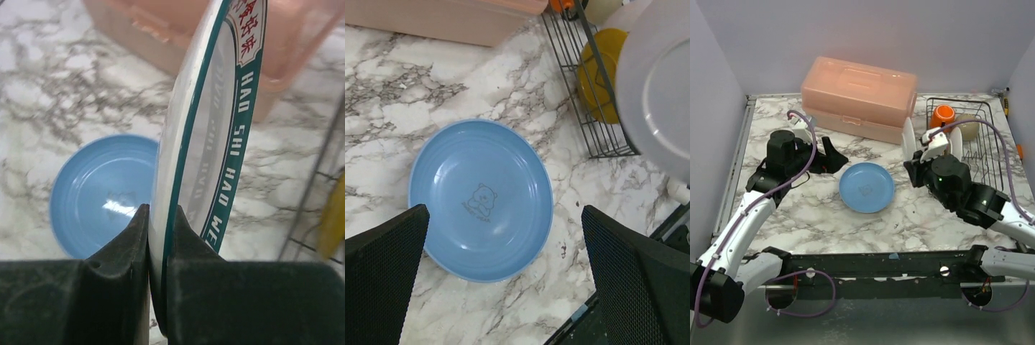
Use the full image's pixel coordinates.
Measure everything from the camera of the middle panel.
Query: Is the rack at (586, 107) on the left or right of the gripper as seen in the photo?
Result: right
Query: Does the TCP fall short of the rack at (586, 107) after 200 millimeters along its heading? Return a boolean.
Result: true
